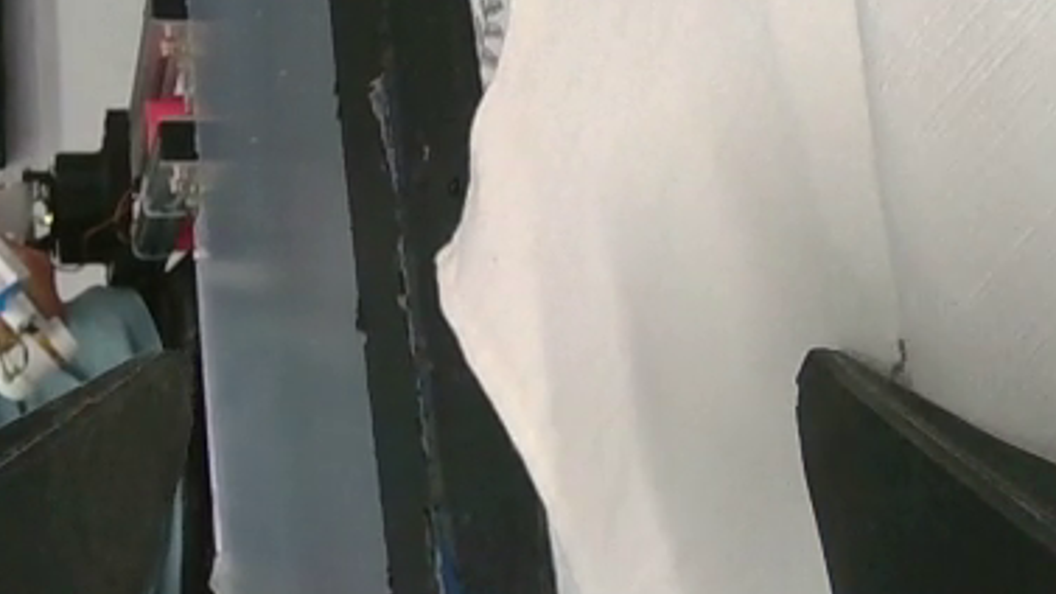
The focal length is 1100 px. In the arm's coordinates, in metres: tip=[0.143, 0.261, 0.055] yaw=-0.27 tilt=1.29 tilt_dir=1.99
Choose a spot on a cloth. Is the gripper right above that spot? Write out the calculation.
Cloth: pixel (956, 37)
Spot straight below the gripper: (742, 362)
Gap right in the picture ≈ 0.043 m
Gap up in the picture ≈ 0.043 m
Picture right, in the arm's axes = (cos(yaw), sin(yaw)) = (cos(-0.27), sin(-0.27)) = (0.964, -0.267)
Picture up, in the arm's axes = (-sin(yaw), cos(yaw)) = (0.267, 0.964)
Move = gap right × picture right + gap up × picture up = 0.043 × (0.964, -0.267) + 0.043 × (0.267, 0.964) = (0.053, 0.030) m
Goal = tip + move = (0.143, 0.261) + (0.053, 0.030) = (0.196, 0.291) m
Distance to move = √(0.053² + 0.030²) = 0.061 m
Lined up (within 0.02 m)? 0.061 ≥ 0.02, so no
